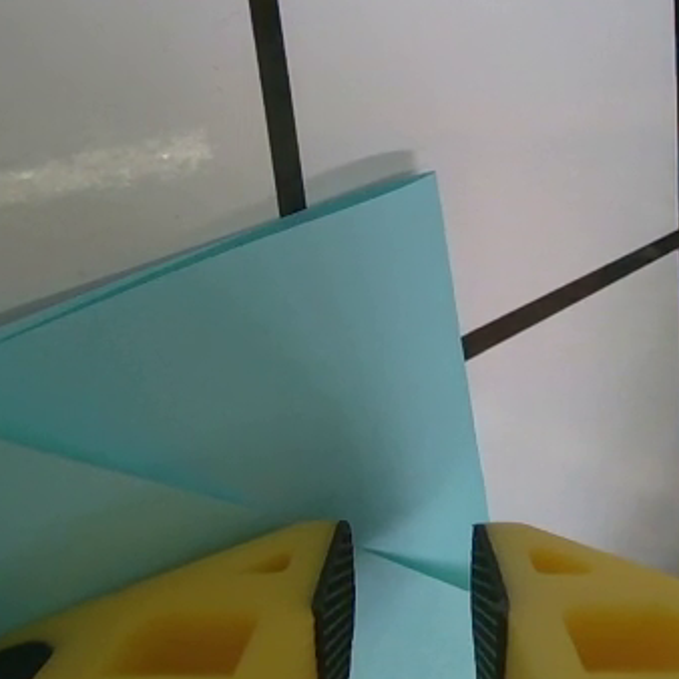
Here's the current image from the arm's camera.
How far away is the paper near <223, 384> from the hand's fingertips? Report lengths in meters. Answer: 0.031
